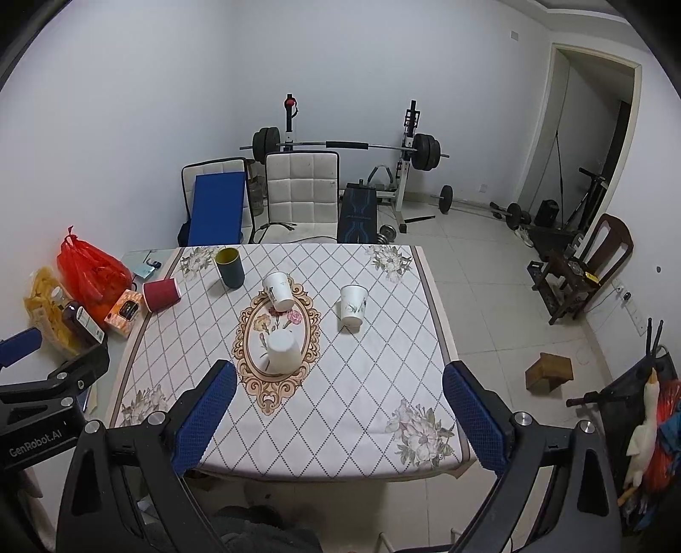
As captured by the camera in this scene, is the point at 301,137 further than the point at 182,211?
Yes

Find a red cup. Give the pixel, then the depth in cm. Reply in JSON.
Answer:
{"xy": [161, 295], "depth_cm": 62.6}

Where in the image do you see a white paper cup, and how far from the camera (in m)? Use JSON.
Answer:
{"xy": [282, 351], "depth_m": 0.506}

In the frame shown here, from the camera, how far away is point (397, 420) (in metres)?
0.490

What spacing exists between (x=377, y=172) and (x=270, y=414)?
7.769 feet

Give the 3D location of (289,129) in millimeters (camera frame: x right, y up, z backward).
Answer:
(-397, 1296, -1830)

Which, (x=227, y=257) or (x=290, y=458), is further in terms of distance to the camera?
(x=227, y=257)

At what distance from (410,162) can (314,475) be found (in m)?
2.388

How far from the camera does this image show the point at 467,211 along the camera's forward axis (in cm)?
259.9

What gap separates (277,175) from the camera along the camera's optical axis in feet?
4.350

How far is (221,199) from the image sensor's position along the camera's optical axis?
4.084 ft

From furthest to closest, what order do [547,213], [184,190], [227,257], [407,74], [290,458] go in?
[547,213], [407,74], [184,190], [227,257], [290,458]

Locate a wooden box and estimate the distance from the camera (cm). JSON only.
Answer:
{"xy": [549, 371], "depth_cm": 107.1}

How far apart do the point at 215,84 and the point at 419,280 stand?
6.258ft

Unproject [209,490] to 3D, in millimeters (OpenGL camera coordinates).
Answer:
(-569, -897, -785)

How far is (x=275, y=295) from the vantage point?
649 mm

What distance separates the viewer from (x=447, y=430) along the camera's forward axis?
1.530 feet

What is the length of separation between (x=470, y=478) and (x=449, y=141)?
267.3 cm

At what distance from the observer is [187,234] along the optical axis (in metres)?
1.305

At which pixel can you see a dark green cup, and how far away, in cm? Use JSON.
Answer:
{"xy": [230, 267], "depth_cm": 66.7}

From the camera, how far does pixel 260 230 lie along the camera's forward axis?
1.464 m
